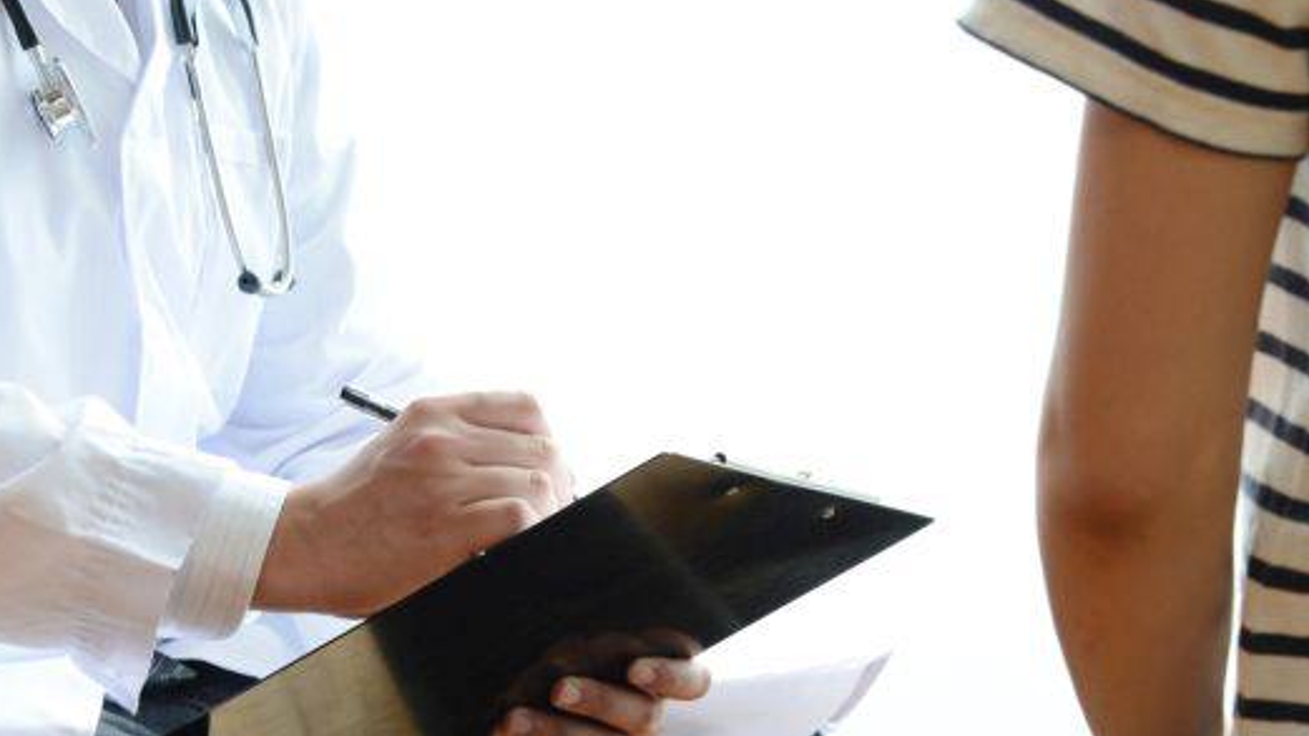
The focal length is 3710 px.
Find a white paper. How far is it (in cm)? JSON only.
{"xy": [744, 724], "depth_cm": 166.8}
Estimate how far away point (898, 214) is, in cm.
245.6
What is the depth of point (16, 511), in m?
1.51
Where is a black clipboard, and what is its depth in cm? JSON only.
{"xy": [548, 626], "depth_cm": 148.8}
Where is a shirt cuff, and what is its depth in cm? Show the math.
Pixel: (227, 558)
Edges: (189, 636), (265, 476)
Size in pixels = sqrt((265 - 189)**2 + (636 - 476)**2) = 177 px
True size ~ 7.4 cm
Distance from the camera = focal length * true size / size in pixels = 3710 * 7.4 / 177 = 155.1 cm
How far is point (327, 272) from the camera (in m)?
1.92
